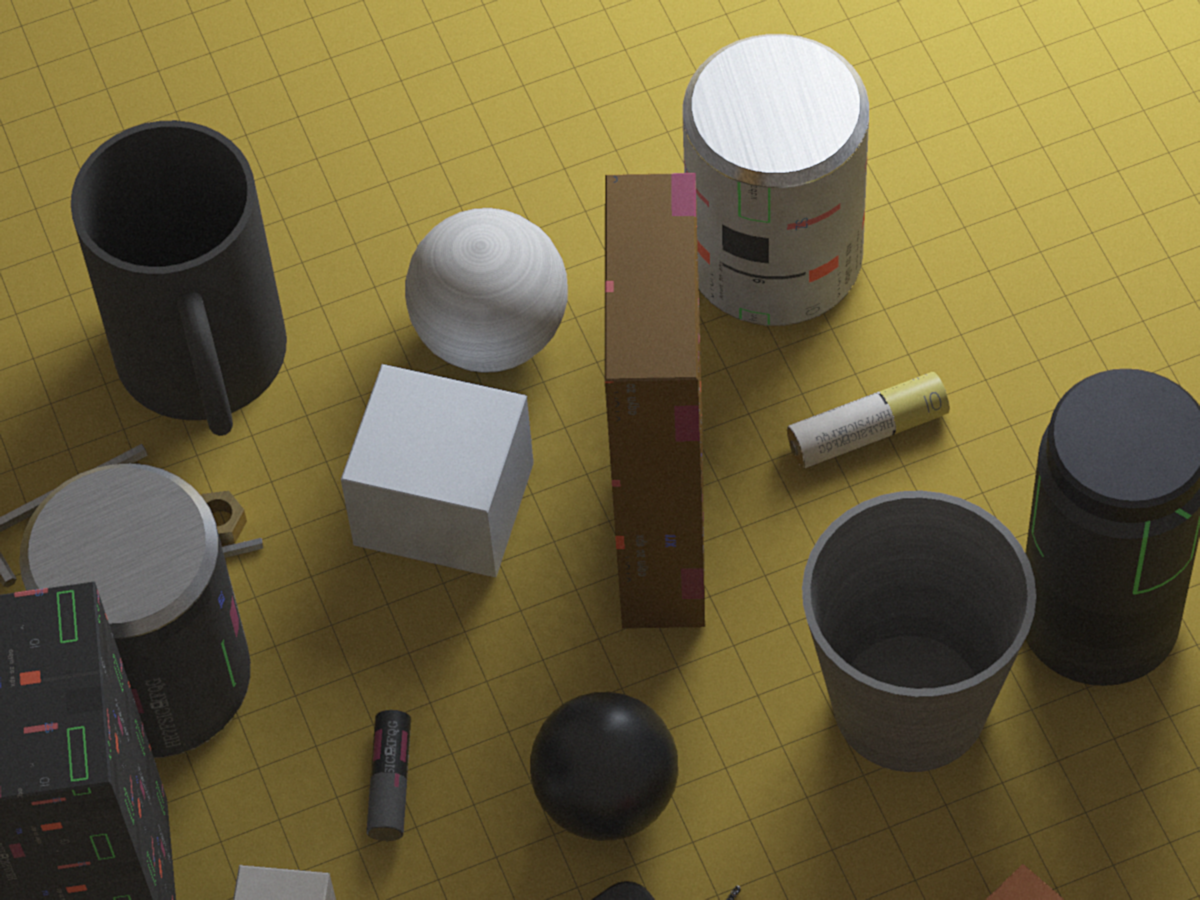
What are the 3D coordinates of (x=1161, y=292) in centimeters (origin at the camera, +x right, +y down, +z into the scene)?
(23.4, -6.6, 152.5)

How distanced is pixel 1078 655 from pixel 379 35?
432mm

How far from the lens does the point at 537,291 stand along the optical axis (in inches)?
57.97

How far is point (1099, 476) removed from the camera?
1315 millimetres

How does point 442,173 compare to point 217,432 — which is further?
point 442,173

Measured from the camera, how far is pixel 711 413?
1503 mm

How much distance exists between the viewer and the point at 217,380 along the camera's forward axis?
4.683ft

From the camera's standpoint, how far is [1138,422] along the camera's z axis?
132.6 centimetres

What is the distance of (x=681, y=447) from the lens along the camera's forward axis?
1.331 meters

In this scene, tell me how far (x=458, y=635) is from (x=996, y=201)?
0.992 feet

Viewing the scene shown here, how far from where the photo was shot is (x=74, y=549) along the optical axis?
135.6cm

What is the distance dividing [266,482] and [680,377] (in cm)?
26.5

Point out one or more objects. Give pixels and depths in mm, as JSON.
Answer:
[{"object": "block", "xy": [438, 470], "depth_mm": 1432}, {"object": "ball", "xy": [604, 766], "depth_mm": 1365}]

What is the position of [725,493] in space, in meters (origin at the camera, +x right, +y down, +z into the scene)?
(0.051, 0.018, 1.484)

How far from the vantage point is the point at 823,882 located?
1.396m

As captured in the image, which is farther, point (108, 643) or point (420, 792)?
point (420, 792)

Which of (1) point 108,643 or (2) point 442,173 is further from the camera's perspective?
(2) point 442,173

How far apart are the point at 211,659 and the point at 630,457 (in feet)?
0.602
